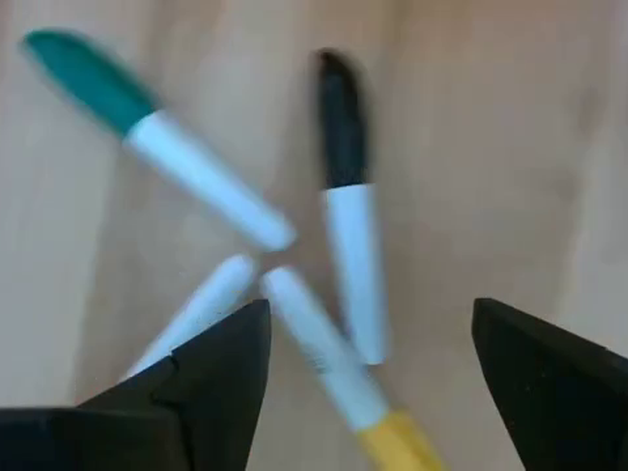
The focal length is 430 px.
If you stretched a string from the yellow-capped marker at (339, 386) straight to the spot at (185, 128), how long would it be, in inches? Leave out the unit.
3.4

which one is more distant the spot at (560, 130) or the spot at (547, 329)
spot at (560, 130)

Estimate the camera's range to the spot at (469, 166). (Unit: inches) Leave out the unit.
5.0

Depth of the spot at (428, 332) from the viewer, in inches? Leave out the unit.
5.0

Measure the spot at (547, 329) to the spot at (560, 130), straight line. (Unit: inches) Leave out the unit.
2.9

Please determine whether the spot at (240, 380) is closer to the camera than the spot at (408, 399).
Yes.

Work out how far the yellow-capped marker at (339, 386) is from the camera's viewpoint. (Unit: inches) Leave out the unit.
4.6

